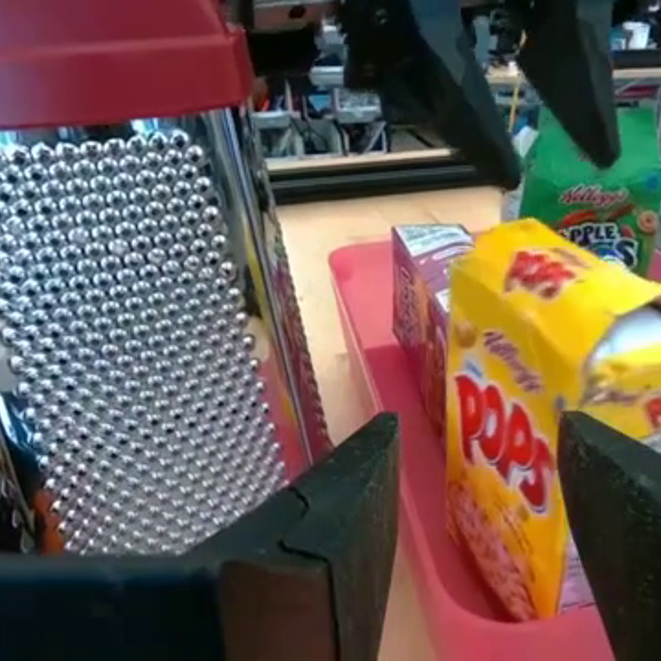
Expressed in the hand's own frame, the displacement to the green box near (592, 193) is 0.078 metres to the right, 0.016 metres up and 0.214 metres forward.
